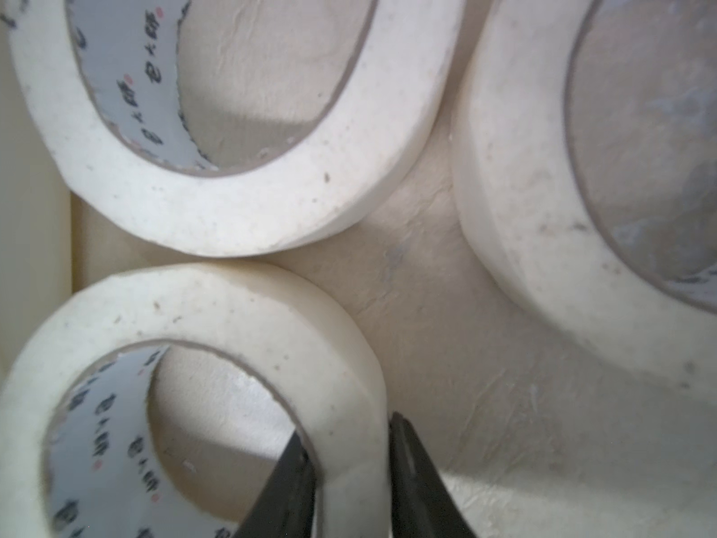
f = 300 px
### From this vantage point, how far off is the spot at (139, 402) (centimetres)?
11.7 centimetres.

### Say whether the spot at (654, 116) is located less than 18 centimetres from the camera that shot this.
Yes.

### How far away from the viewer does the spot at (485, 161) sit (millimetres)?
65 millimetres.

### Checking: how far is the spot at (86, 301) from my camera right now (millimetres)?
79 millimetres.

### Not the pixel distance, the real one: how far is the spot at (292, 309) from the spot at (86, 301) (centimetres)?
5.6 centimetres.

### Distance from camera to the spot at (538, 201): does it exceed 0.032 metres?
Yes.

